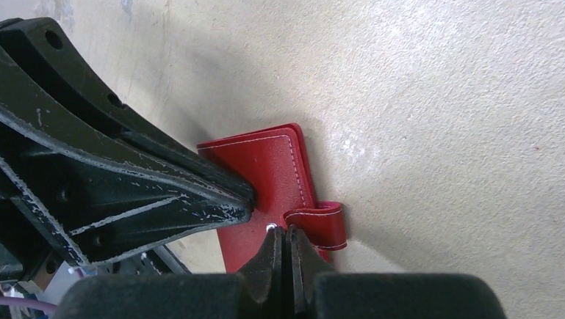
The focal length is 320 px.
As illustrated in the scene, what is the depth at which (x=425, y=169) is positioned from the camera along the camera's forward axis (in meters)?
0.125

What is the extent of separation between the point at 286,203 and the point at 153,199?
0.063 metres

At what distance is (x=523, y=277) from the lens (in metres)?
0.111

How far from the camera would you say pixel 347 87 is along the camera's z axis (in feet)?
0.458

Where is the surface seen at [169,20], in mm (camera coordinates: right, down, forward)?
(-72, -89, 208)

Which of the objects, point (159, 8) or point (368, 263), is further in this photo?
point (159, 8)

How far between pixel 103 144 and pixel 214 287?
0.117 m

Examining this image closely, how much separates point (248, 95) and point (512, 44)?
0.398ft

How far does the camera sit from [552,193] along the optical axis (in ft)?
0.330

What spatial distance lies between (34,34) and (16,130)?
0.039 meters

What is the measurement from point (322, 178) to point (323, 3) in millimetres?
80

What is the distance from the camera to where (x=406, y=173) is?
13.1cm

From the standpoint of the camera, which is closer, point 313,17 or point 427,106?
point 427,106

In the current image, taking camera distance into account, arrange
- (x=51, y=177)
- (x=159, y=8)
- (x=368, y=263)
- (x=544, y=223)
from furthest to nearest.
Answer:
(x=159, y=8)
(x=368, y=263)
(x=51, y=177)
(x=544, y=223)

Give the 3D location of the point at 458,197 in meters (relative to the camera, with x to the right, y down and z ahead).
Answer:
(0.068, 0.015, 0.119)

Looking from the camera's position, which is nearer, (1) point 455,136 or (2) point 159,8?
(1) point 455,136

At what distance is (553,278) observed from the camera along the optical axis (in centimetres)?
10.5

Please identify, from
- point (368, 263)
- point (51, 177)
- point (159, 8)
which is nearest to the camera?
point (51, 177)

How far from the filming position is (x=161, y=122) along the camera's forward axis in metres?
0.241

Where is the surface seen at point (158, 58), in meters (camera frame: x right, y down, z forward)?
(-0.086, -0.070, 0.224)

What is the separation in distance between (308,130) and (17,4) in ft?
1.381

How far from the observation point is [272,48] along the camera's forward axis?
6.31 inches

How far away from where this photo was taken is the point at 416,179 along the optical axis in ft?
0.422
